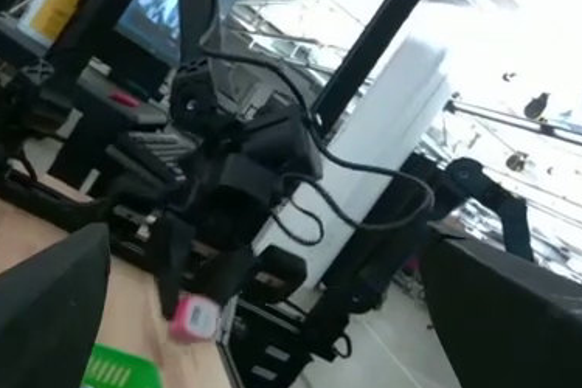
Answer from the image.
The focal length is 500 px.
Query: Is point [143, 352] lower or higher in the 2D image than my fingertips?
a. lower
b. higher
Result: a.
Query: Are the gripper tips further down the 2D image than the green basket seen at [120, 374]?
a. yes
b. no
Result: b.
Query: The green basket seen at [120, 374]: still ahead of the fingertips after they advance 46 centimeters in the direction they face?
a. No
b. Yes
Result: a.
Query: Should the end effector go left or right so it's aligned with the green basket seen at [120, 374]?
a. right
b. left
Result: b.
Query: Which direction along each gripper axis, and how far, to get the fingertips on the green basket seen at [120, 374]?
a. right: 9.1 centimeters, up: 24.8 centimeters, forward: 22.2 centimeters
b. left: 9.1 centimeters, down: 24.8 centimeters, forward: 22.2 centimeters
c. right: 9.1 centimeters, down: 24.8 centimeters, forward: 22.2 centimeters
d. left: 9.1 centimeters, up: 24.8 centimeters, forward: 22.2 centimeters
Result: b.
